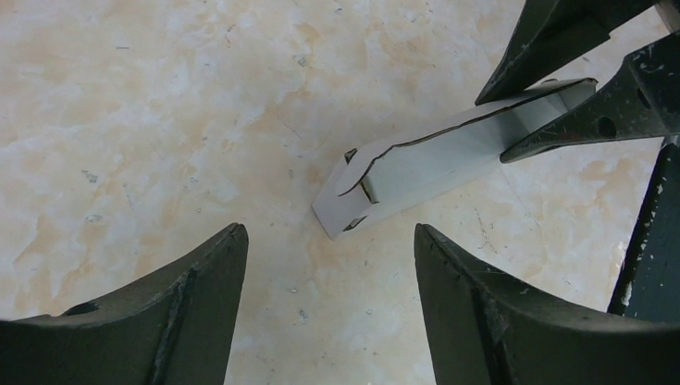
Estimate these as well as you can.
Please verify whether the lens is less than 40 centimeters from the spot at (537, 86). yes
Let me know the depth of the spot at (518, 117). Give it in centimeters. 18.8 centimeters
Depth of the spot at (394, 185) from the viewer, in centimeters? 17.5 centimeters
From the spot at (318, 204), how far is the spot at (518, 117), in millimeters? 119 millimeters
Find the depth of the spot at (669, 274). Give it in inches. 11.2 inches
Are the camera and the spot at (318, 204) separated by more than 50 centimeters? no
